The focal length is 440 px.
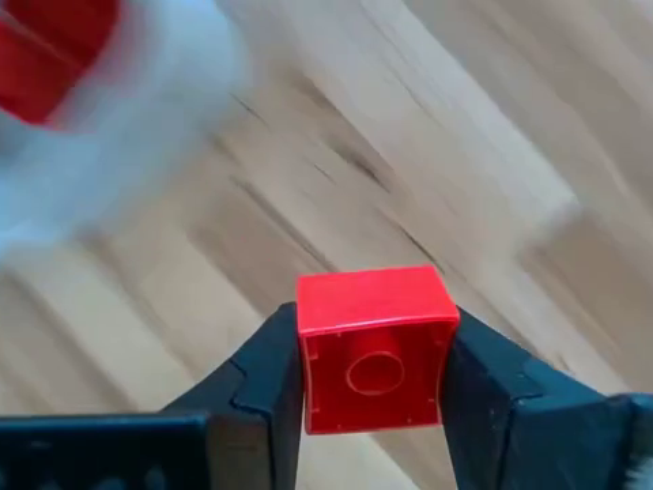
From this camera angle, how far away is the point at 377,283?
0.093 m

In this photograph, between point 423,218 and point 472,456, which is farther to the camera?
point 423,218

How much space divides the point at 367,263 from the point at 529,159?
75mm

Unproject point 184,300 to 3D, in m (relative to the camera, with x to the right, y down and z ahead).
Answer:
(-0.067, 0.026, 0.208)

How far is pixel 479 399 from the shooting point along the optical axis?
0.236 ft

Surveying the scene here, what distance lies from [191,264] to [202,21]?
104 mm

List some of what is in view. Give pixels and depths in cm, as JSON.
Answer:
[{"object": "small red block", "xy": [372, 347], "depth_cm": 8.4}]

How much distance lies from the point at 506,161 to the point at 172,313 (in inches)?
6.40

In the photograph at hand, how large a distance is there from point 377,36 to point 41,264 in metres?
0.194

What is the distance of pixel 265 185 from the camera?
190 millimetres

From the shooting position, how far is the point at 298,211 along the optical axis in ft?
0.620

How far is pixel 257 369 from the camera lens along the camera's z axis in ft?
0.234

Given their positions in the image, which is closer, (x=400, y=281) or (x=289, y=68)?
(x=400, y=281)

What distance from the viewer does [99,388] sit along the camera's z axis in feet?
0.750

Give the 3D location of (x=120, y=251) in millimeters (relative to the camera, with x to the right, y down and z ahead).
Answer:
(-99, 3, 210)

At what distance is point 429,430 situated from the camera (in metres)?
0.197

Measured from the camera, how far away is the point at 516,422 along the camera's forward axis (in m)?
0.061

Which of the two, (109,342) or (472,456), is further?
(109,342)
